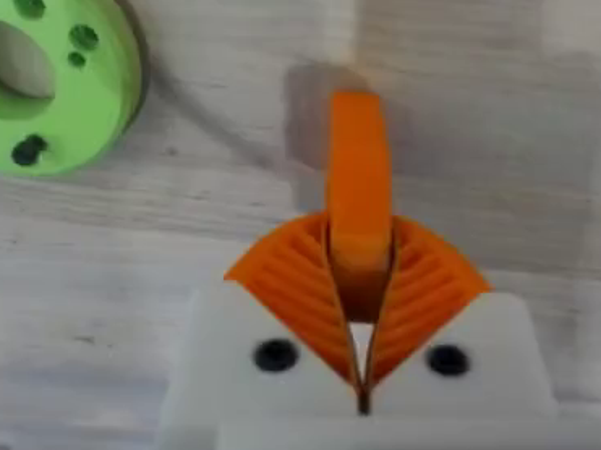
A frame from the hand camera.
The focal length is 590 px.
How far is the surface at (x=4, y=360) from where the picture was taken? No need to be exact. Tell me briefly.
Along the camera's viewing axis, the surface at (x=4, y=360) is 33 centimetres out.
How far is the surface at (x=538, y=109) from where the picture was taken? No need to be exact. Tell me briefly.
Along the camera's viewing axis, the surface at (x=538, y=109) is 23 centimetres out.
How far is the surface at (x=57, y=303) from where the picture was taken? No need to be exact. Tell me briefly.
Along the camera's viewing axis, the surface at (x=57, y=303) is 31 centimetres out.
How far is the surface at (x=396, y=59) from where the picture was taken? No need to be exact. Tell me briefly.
Along the camera's viewing axis, the surface at (x=396, y=59) is 22 centimetres out.
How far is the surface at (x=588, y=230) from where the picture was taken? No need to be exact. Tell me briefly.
Along the camera's viewing axis, the surface at (x=588, y=230) is 26 centimetres out.
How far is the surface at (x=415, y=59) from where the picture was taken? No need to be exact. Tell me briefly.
Along the camera's viewing axis, the surface at (x=415, y=59) is 22 centimetres out.
